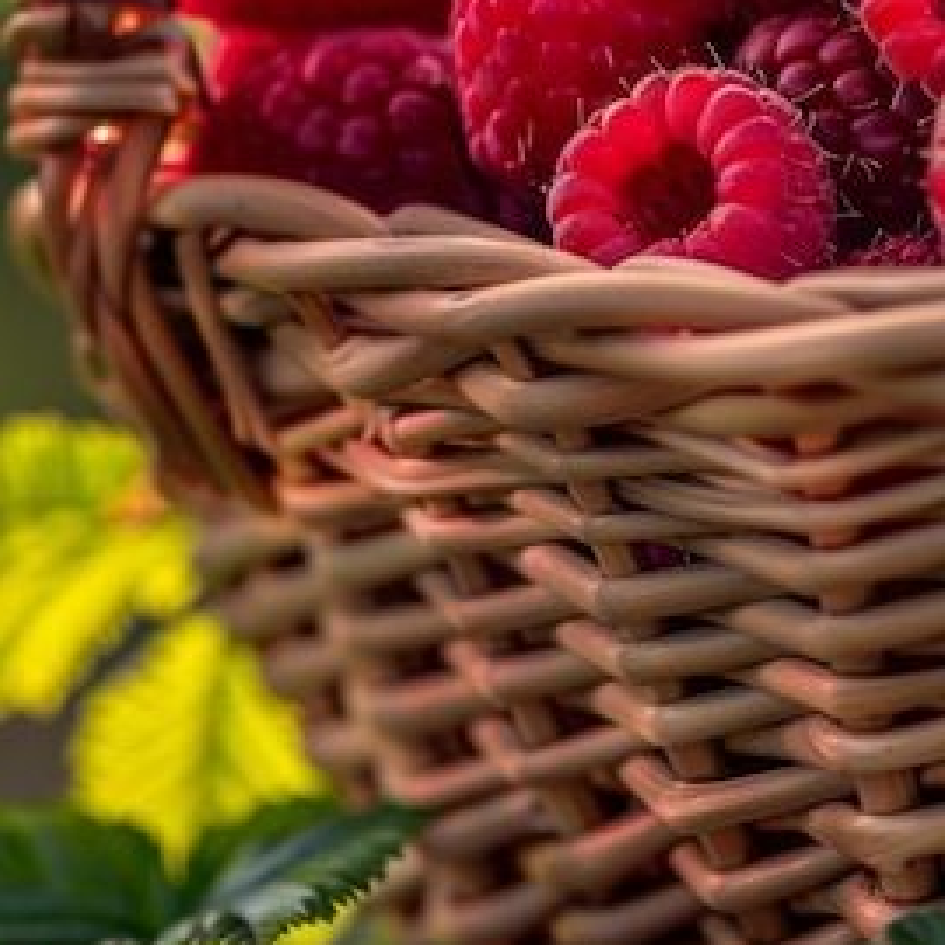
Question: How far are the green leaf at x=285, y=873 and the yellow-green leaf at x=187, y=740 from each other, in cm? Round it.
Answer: Approximately 5 centimetres.

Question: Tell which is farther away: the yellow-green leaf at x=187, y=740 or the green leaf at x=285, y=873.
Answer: The yellow-green leaf is the more distant one.

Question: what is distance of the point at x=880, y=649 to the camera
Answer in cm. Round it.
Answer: That's 21 centimetres.

